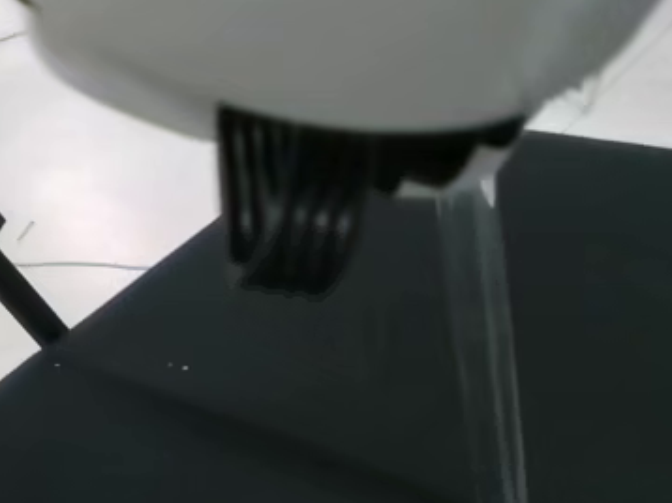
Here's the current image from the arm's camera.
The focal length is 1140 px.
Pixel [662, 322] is 0.0cm above the table.
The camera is 35.9cm above the table.
